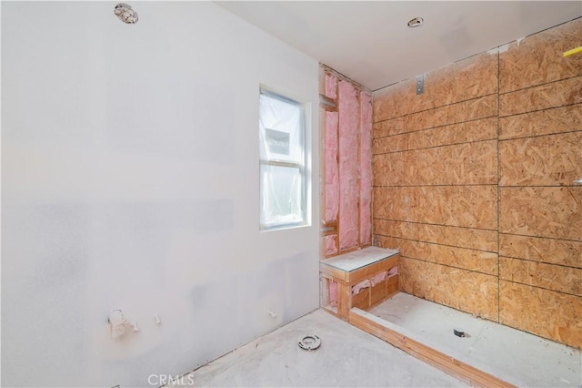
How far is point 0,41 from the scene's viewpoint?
1089 millimetres

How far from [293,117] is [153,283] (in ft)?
6.30

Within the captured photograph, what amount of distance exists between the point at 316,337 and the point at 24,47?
2668 millimetres

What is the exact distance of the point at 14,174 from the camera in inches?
44.2

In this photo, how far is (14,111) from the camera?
1120 mm

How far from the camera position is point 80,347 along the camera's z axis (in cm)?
128

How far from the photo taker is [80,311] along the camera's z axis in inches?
50.4

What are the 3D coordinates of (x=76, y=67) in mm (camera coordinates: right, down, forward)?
(-1166, -685, 1267)

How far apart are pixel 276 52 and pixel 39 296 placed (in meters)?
2.40

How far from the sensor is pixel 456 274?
2611mm

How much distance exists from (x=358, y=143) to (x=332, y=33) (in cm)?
138

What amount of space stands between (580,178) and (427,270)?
5.14 ft

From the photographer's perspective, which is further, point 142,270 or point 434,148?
point 434,148

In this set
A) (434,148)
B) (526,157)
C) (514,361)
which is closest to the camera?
(514,361)

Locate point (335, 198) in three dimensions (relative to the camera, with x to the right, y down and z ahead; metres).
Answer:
(0.53, 0.05, 2.79)

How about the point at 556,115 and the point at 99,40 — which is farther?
the point at 556,115

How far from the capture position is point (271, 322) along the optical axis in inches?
83.9

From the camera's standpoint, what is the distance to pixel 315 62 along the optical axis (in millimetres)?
2559

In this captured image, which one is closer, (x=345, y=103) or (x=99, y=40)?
(x=99, y=40)

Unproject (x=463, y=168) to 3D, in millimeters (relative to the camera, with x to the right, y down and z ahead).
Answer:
(1887, -274, 2549)

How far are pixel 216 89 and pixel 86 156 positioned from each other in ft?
3.15

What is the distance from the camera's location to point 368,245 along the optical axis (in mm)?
3324

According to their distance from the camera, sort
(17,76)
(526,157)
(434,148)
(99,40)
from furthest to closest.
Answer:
(434,148) → (526,157) → (99,40) → (17,76)
